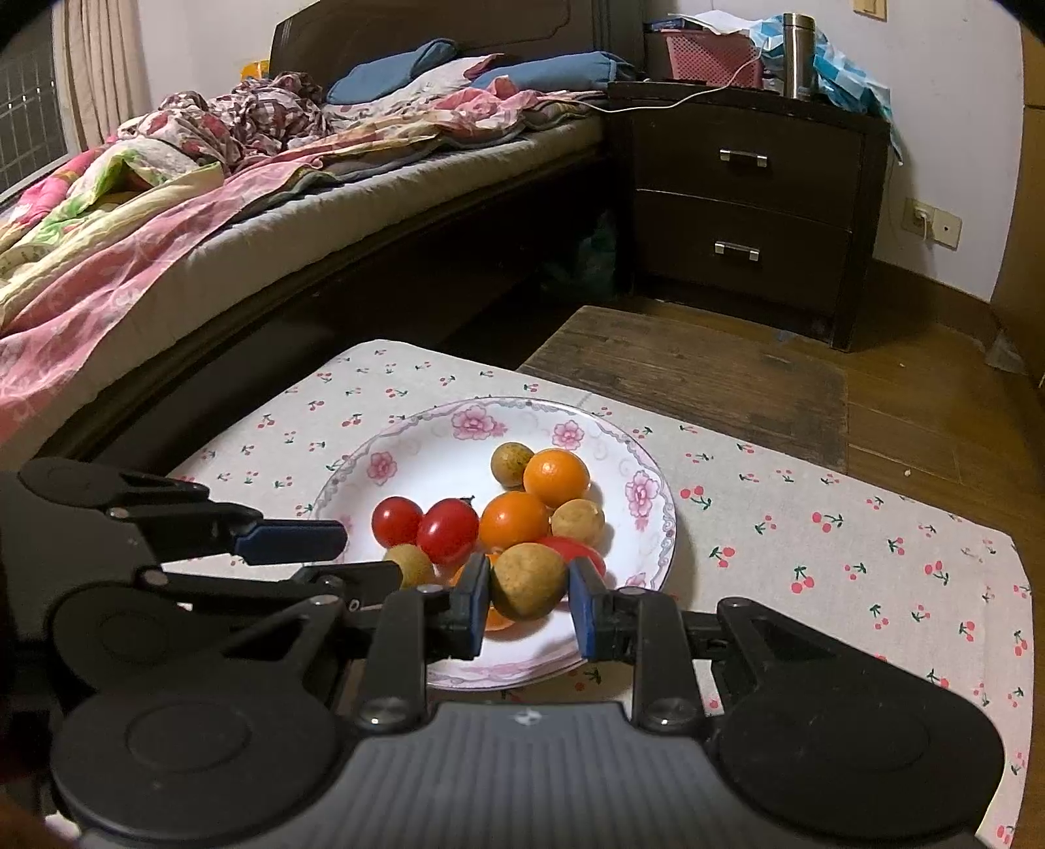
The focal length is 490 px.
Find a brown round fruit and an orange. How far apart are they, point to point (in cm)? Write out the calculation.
Brown round fruit: at (528, 576), depth ≈ 14.0 cm
Orange: at (556, 475), depth ≈ 24.2 cm
Difference across the image ≈ 2.9 cm
Depth difference = 24.2 − 14.0 = 10.2 cm
Straight-line distance = √(difference across the image² + depth difference²) = √(2.9² + 10.2²) = 10.6 cm
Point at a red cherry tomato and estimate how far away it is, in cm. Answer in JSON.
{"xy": [397, 517], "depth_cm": 23.6}
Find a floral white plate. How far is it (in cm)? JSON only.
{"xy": [433, 455], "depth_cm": 28.8}
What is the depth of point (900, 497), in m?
0.235
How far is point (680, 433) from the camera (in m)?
0.301
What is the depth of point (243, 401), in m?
0.371
